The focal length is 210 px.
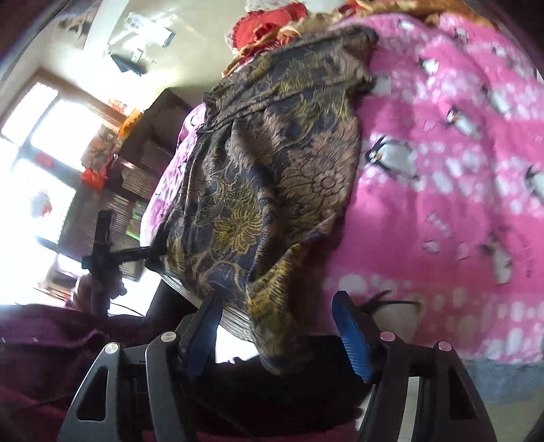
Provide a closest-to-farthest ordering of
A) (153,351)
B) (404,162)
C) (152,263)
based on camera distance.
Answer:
(153,351), (404,162), (152,263)

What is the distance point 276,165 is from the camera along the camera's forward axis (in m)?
0.25

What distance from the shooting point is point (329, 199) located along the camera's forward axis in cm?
18.6

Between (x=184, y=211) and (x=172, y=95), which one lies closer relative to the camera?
(x=184, y=211)

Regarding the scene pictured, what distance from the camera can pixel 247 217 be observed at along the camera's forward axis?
0.817 ft

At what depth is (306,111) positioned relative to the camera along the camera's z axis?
0.25 meters

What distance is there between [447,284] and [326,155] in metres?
0.17

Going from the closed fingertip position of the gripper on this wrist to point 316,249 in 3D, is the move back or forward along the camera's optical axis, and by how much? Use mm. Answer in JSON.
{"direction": "forward", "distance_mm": 43}

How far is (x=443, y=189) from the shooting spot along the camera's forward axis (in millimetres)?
130

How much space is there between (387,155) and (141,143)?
72.01 inches

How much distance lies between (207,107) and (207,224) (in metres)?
0.39

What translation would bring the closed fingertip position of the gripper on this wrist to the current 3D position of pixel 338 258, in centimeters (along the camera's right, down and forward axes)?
(4.9, -2.3, 2.9)

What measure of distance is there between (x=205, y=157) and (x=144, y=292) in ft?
6.72

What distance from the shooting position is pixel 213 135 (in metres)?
0.44

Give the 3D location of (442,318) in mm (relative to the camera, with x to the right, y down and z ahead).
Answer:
(116, 53, 103)

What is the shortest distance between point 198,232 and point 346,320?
0.868 feet

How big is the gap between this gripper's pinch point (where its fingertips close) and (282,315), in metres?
0.02

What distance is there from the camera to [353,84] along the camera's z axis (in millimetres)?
204

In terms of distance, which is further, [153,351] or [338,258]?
[338,258]

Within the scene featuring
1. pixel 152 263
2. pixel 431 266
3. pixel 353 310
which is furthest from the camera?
pixel 152 263

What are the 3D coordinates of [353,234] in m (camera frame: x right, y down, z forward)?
(0.063, -0.005, 0.159)

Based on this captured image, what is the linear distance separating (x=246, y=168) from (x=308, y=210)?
0.424ft

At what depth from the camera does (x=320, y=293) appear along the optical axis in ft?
0.51

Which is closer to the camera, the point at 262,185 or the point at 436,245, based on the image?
the point at 436,245

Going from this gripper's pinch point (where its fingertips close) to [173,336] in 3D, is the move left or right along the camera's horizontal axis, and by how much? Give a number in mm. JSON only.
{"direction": "left", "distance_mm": 43}

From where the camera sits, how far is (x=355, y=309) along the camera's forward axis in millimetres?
94

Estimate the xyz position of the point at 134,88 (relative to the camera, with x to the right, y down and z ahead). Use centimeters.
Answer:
(-138.9, -151.1, 130.7)
